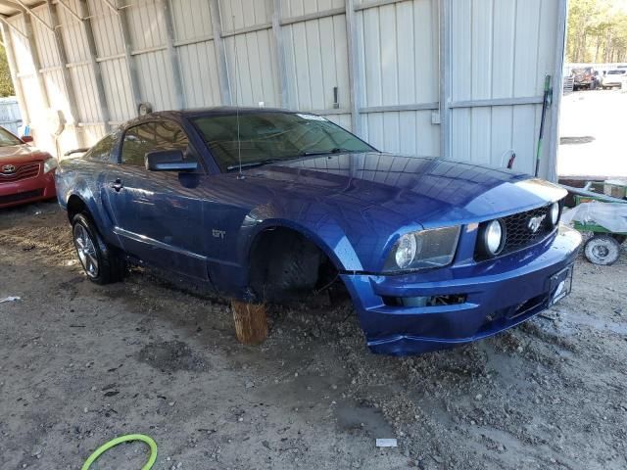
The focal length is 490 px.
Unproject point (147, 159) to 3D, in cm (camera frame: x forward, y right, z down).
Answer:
(311, -106, -48)

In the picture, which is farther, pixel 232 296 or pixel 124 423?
pixel 232 296

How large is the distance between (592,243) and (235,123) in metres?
3.36

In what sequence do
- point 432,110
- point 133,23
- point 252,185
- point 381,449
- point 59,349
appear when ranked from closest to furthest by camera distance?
1. point 381,449
2. point 252,185
3. point 59,349
4. point 432,110
5. point 133,23

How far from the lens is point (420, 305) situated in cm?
221

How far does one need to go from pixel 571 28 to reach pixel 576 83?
22870mm

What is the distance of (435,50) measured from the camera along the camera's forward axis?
6.05 metres

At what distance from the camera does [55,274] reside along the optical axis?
5168 mm

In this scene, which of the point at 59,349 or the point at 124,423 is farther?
the point at 59,349

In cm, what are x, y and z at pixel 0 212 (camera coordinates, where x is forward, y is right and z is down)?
(864, -554, -39)

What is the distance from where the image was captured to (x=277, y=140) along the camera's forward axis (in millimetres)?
3514

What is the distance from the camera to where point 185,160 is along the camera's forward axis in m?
3.22

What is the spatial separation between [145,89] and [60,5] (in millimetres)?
3697

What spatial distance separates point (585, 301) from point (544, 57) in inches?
119

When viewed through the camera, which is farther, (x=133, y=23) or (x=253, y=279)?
(x=133, y=23)

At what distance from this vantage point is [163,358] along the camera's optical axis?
322cm

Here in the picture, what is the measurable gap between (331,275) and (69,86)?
474 inches

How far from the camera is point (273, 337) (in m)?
3.40

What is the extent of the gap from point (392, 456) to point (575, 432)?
0.87m

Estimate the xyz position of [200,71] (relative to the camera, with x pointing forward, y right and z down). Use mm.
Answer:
(9023, -2091, -3015)

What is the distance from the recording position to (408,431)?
234 cm

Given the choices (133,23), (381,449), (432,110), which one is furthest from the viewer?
(133,23)

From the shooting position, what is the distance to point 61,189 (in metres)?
4.91
